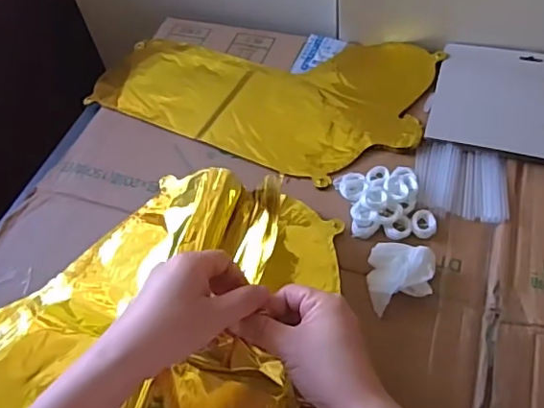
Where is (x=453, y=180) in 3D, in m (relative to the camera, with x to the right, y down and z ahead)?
(0.183, -0.024, 0.549)

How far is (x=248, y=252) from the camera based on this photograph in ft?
1.64

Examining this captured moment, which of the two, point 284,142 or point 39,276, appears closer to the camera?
point 39,276

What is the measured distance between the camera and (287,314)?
0.40 metres

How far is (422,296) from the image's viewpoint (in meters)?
0.48

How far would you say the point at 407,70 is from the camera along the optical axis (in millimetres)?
647

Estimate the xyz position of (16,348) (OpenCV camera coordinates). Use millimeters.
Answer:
(-224, 125, 491)

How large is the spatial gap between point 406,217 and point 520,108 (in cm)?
20.1

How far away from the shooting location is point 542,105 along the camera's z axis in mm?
596

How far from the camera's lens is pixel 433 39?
2.240 ft

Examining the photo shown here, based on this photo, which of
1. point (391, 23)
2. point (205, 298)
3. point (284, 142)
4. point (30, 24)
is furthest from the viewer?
point (30, 24)

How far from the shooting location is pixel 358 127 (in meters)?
0.60

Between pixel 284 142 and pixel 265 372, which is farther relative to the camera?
pixel 284 142

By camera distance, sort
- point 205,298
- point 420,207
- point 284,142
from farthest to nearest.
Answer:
point 284,142
point 420,207
point 205,298

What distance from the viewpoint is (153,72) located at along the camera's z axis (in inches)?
27.68

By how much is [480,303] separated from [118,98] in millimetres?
479

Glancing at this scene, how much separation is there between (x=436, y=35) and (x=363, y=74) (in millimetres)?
115

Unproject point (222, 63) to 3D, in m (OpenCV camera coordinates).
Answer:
(-0.064, -0.182, 0.695)

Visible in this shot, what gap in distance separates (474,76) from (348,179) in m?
0.21

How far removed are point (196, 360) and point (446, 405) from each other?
0.647 ft

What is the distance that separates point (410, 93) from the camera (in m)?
0.62

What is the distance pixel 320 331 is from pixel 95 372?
144 mm

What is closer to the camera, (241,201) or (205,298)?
(205,298)
